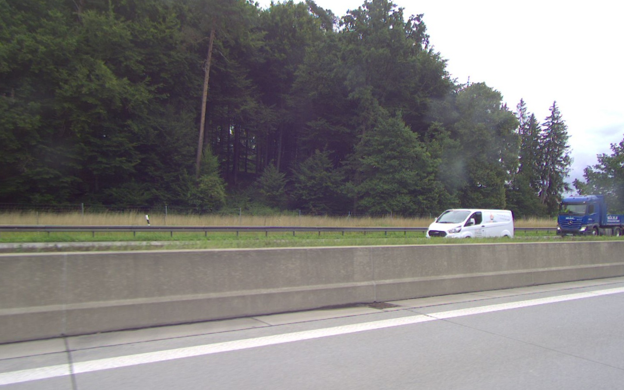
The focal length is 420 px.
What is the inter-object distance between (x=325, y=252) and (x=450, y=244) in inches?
127

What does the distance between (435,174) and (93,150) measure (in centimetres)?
3886

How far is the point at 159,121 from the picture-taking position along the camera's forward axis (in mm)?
44934

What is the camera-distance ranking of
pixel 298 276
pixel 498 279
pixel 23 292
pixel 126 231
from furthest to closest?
pixel 126 231
pixel 498 279
pixel 298 276
pixel 23 292

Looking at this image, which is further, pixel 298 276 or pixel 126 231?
pixel 126 231

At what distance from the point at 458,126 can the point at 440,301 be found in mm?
55723

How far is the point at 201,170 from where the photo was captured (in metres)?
47.5

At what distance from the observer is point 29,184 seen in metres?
40.3

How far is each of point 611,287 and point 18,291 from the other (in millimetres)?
11299

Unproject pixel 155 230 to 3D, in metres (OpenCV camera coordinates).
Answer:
(-8.71, 1.90, 23.01)

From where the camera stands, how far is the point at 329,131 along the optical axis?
61.0 meters

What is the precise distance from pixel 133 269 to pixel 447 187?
53.7 m

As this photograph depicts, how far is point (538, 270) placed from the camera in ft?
35.0

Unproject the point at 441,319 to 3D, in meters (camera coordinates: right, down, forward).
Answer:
(1.90, 1.76, 6.29)

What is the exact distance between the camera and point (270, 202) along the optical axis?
5411 centimetres

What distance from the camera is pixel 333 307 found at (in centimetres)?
679

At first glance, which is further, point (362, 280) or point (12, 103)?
point (12, 103)

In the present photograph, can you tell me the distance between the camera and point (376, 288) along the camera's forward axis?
7.75 metres

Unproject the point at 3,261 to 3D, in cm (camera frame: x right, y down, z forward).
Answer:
(-362, 75, 472)

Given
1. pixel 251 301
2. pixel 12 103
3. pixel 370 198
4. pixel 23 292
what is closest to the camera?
pixel 23 292

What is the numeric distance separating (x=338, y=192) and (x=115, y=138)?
28542 mm

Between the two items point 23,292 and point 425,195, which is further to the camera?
point 425,195

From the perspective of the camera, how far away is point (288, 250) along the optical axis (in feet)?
22.7
